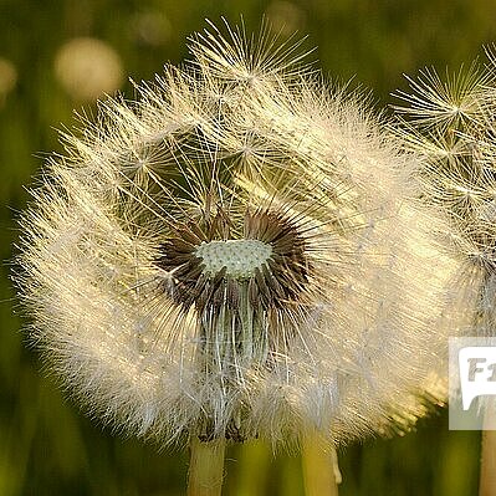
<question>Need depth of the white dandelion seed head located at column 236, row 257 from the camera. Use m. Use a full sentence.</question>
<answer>Looking through the camera, the white dandelion seed head located at column 236, row 257 is about 0.194 m away.</answer>
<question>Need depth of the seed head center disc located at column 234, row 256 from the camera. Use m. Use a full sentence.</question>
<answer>Looking through the camera, the seed head center disc located at column 234, row 256 is about 0.194 m away.</answer>
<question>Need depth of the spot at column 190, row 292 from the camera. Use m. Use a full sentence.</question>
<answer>Looking through the camera, the spot at column 190, row 292 is about 0.196 m away.</answer>
